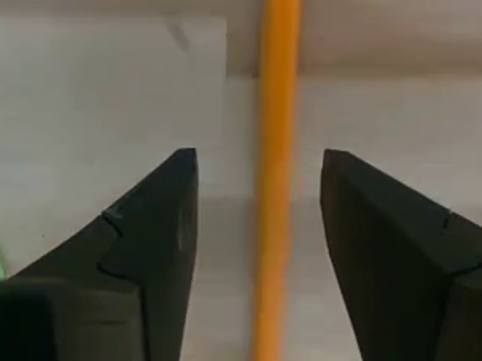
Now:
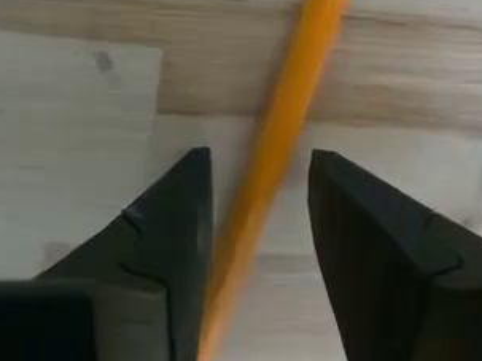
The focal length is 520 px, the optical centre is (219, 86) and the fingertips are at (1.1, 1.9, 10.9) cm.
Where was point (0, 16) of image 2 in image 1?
[97, 5]
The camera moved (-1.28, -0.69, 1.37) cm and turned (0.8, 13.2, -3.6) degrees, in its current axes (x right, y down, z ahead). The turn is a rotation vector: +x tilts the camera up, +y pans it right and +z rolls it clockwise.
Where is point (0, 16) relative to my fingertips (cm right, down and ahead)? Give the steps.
Match in image 1: (97, 5)
Lens distortion: small
With the camera's turn undone = (97, 5) rotated by (-0.8, -13.2, 3.6) degrees = (-33, -6)
Parallax in x = -33 - 0 = -33 px
Pixels from centre = -33 - 219 = -252 px
Depth = (focal length * move right - pixels from centre * move ahead) / parallax = (520 * (-1.28) - (-252) * 1.37) / (-33) = (-665.6 - (-345.24)) / (-33) = -320.36 / (-33) = 9.7 cm
Right of the camera = (x - centre x) * depth / focal length = (0 - 219) * 9.7 / 520 = -4.1 cm
Down from the camera = (y - centre y) * depth / focal length = (16 - 86) * 9.7 / 520 = -1.3 cm
Offset = (right, down, depth) - fingertips = (-4.1, -1.3, 9.7) - (1.1, 1.9, 10.9) = (-5.2, -3.2, -1.2) cm
Between the fingers? no
